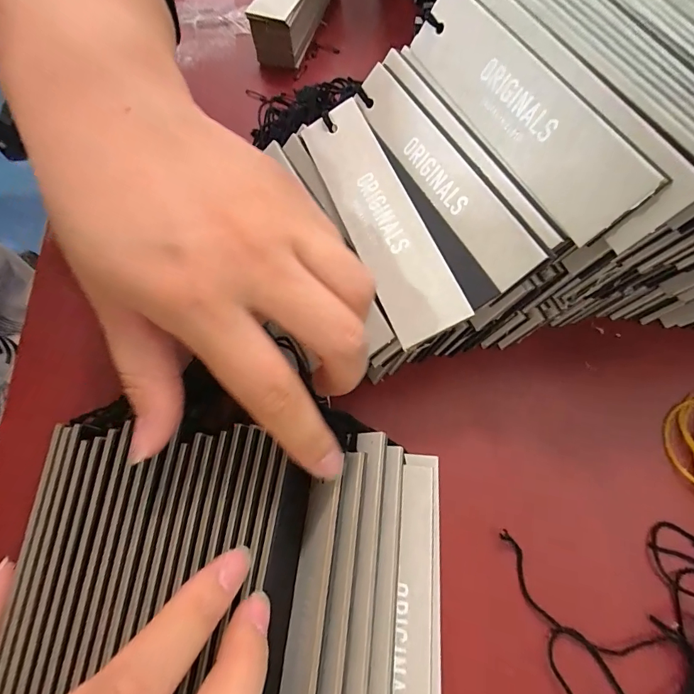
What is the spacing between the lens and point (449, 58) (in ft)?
0.534

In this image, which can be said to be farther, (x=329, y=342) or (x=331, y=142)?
(x=331, y=142)

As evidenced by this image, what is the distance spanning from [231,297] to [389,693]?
0.150 metres

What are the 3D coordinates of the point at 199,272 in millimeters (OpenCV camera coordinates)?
(-43, -23, 118)

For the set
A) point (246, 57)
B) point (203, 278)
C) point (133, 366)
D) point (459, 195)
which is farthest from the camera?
point (246, 57)

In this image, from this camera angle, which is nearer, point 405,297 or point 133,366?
point 133,366

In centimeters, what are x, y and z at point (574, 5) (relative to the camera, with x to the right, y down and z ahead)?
(9.9, -14.9, 15.3)

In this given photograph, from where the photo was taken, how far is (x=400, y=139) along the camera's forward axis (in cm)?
17.5

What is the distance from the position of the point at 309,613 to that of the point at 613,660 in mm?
120

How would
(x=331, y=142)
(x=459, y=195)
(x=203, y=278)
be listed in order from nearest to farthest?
(x=203, y=278)
(x=459, y=195)
(x=331, y=142)

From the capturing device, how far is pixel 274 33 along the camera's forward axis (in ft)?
0.886

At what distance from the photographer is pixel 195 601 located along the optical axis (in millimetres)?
133

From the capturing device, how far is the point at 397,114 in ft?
0.582

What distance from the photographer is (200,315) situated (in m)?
0.119

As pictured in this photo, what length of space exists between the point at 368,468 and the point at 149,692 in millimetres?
90

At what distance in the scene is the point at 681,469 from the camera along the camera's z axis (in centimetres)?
18.8

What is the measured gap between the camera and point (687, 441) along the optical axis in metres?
0.193

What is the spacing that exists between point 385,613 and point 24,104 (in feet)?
0.697

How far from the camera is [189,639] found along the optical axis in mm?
127

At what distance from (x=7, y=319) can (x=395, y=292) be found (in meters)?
0.271

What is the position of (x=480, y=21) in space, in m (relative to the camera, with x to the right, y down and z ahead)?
(0.055, -0.135, 0.148)

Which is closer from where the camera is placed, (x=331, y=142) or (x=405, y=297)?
(x=405, y=297)
